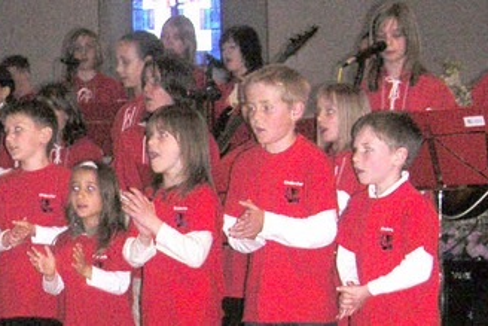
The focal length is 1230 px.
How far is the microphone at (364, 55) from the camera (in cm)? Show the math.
Edge pixels: (341, 66), (386, 43)
Physical size across the line of sight ≈ 21.2 cm
Size in pixels = √((386 − 341)² + (66 − 43)²) = 51 px
Depth = focal length × physical size ÷ size in pixels = 1230 × 21.2 ÷ 51 = 511.3 cm
